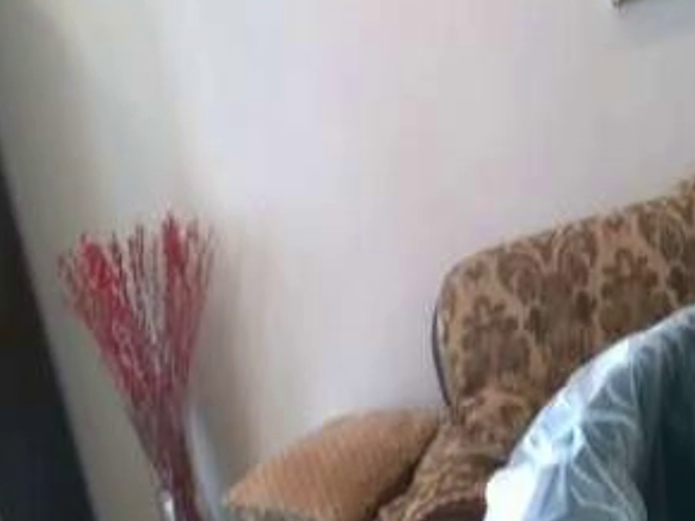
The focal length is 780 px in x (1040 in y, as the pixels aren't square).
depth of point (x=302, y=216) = 2.37 m.
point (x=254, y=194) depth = 2.39 m.
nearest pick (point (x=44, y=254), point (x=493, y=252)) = Point (x=493, y=252).
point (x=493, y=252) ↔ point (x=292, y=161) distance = 0.67 m.
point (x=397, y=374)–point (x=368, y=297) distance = 0.19 m.
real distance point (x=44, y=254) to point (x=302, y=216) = 0.78 m.
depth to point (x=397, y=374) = 2.32 m.
